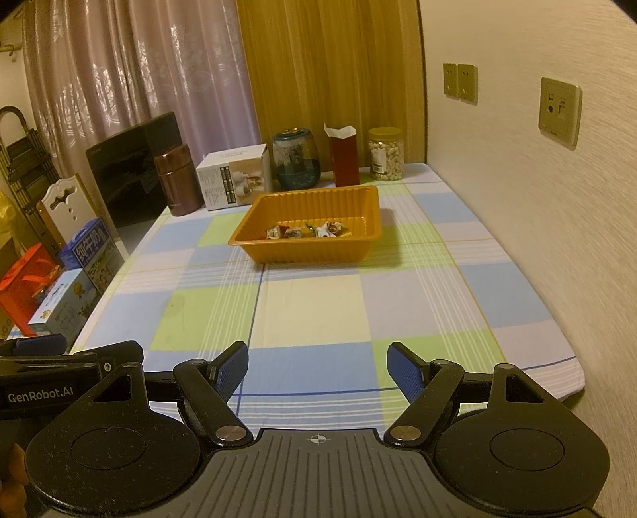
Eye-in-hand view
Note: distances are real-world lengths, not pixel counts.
> Please give distance of the point at (317, 304) from the point at (148, 69). Roughly is fine. Answer in a sentence.
Going straight from the point at (317, 304) to the point at (148, 69) covers 176 centimetres.
> Camera distance of the point at (115, 118)? Roughly is fine. Answer in a sentence.
Relative to the camera, the point at (115, 118) sits at a depth of 137 centimetres.
> How distant is the point at (448, 59) from the point at (332, 346)? Roughly is fine. Answer in a sentence.
The point at (448, 59) lies at a distance from the point at (332, 346) of about 69 centimetres.
> Kindly provide the distance between the point at (168, 474) and the point at (115, 118). Roughly is fine. Answer in a sentence.
The point at (168, 474) and the point at (115, 118) sit about 209 centimetres from each other.
> Is the point at (448, 59) nearer the camera than the point at (179, 172), or is it the reverse? Answer in a sentence.
Between the point at (448, 59) and the point at (179, 172), the one more in the foreground is the point at (448, 59).
> Which is closer to the camera if you compare the point at (332, 346) and the point at (317, 304)? Answer in a sentence.
Measured from the camera, the closer of the point at (332, 346) and the point at (317, 304) is the point at (332, 346).
> How much further away from here is the point at (148, 69) than the point at (168, 474)? Roughly is fine. Answer in a sentence.
From the viewpoint, the point at (148, 69) is farther than the point at (168, 474) by approximately 118 centimetres.
